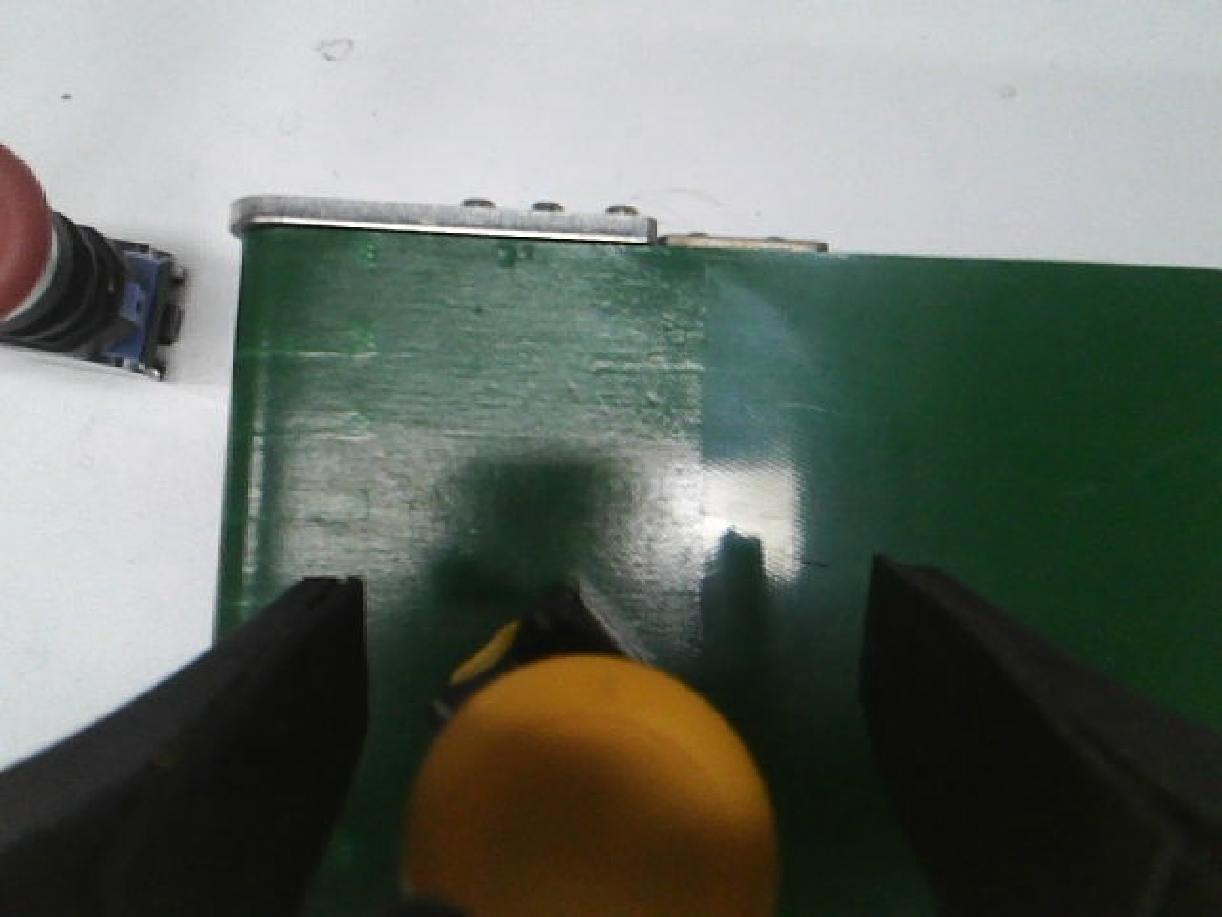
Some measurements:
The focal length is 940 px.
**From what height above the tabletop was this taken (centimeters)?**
24.5 cm

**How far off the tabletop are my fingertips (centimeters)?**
12.6 cm

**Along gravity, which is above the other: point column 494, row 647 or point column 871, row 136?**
point column 494, row 647

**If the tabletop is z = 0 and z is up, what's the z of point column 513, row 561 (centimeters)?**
7.0 cm

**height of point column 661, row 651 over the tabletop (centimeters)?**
7.0 cm

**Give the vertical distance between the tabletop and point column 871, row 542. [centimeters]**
7.1 cm

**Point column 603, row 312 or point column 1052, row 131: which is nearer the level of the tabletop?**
point column 1052, row 131

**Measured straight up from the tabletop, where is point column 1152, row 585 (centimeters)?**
7.1 cm

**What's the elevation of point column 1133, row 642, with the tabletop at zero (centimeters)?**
7.1 cm

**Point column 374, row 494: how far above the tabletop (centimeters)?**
7.0 cm

